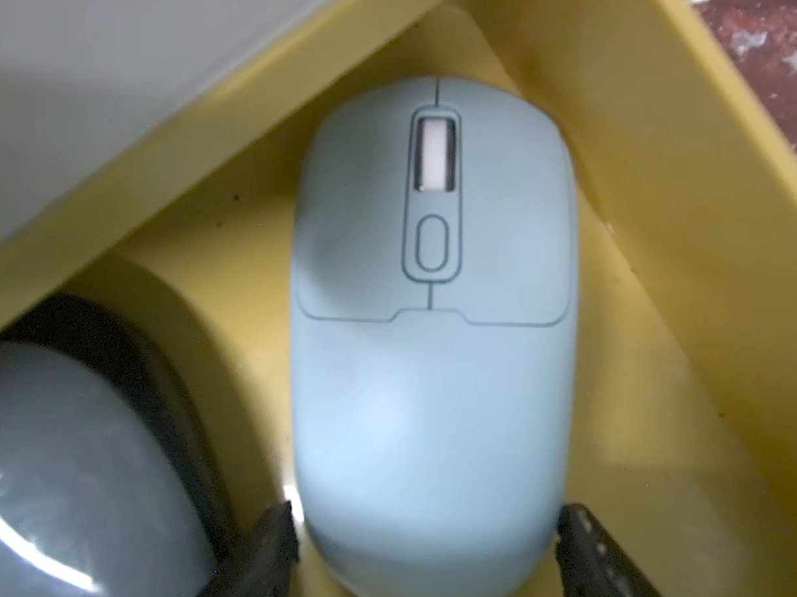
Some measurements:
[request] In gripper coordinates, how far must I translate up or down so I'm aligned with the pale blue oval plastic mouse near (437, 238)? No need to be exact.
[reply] up 6 centimetres
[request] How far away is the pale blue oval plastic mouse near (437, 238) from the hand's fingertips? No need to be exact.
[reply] 6 centimetres
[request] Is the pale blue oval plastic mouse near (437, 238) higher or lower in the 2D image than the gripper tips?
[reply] higher
